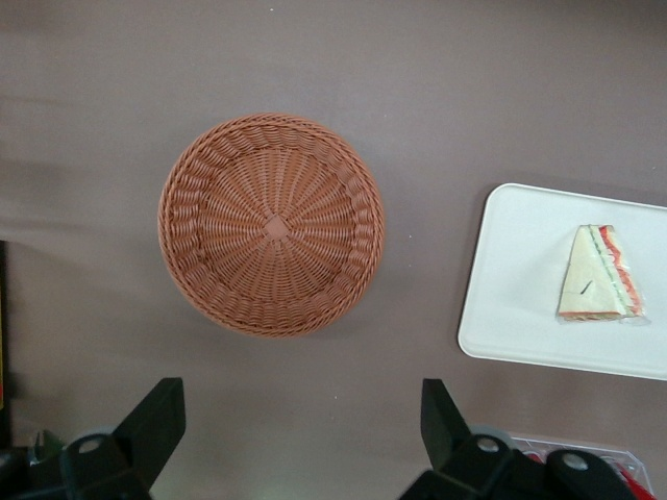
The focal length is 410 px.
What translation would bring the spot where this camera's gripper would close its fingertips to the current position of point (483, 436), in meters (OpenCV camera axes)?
(0.051, -0.004, -0.056)

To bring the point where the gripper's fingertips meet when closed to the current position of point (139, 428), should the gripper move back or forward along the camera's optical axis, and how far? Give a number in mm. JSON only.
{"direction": "back", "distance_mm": 49}

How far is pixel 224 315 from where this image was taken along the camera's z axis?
54.7 cm

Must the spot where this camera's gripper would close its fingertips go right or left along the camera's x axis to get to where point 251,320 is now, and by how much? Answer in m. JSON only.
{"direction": "left", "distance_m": 0.105}

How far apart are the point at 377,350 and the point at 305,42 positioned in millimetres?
450

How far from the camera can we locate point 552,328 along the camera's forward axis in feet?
2.02

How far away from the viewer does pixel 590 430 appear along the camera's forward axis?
0.66 metres

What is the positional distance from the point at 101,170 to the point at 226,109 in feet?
0.64

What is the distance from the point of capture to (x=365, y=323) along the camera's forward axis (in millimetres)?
610

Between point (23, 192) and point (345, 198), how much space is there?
0.45 metres

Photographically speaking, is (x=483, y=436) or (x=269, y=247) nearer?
(x=483, y=436)

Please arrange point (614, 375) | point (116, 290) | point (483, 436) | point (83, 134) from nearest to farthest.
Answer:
1. point (483, 436)
2. point (83, 134)
3. point (116, 290)
4. point (614, 375)

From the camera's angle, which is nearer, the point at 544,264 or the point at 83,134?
the point at 83,134

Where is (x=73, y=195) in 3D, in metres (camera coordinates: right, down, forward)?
(-0.369, -0.084, 0.563)

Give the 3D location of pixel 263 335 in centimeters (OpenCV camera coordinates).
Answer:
(-9.9, 10.9, 54.7)

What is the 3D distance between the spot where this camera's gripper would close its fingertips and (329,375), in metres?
0.48

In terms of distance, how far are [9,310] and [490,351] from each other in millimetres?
718

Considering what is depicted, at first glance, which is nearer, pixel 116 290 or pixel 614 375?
pixel 116 290

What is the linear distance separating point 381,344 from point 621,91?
1.623ft

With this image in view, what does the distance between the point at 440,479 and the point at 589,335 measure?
0.66 m

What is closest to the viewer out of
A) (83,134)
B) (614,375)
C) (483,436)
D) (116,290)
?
(483,436)

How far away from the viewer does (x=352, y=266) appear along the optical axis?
56.3cm

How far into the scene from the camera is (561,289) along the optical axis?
1.992 ft

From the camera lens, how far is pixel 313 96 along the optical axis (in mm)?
550

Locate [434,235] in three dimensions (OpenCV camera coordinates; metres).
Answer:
(0.142, -0.028, 0.589)

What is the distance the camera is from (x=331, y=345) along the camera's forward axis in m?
0.61

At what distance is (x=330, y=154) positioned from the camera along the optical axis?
0.53 metres
